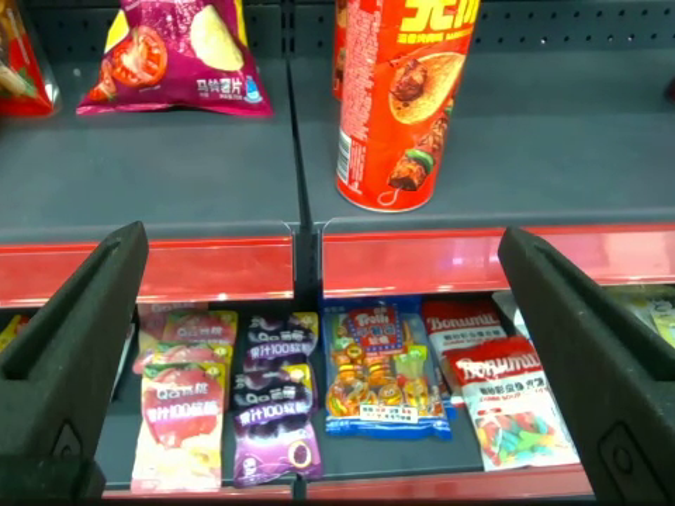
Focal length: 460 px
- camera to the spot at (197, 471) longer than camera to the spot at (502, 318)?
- Nope.
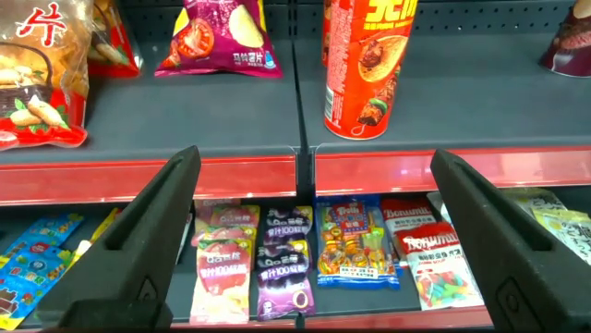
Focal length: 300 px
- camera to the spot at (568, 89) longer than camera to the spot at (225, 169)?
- Yep.
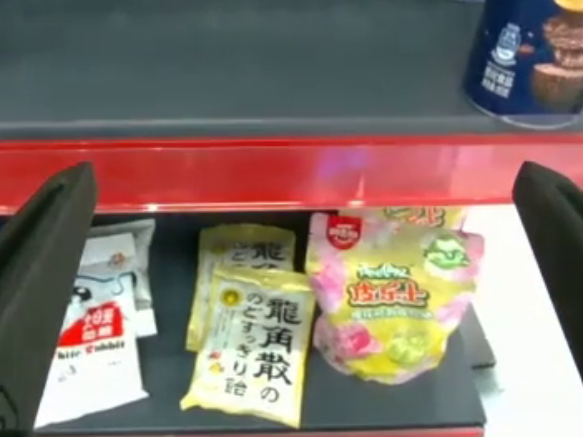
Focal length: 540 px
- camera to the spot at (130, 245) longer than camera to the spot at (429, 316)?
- Yep.
